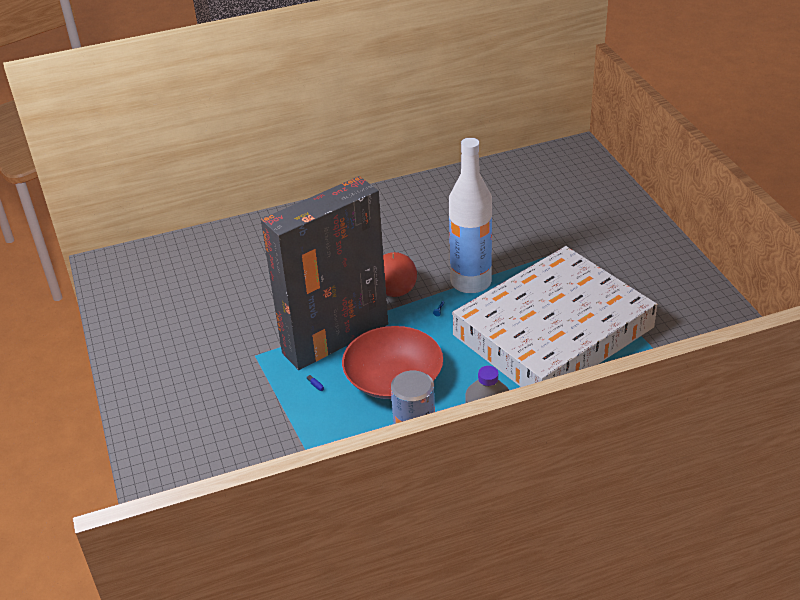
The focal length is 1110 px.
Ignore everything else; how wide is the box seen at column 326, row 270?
0.20 m.
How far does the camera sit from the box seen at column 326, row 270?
1.81 m.
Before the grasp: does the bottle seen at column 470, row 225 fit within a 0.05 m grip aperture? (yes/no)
No.
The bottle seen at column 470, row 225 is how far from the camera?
1.93 m.
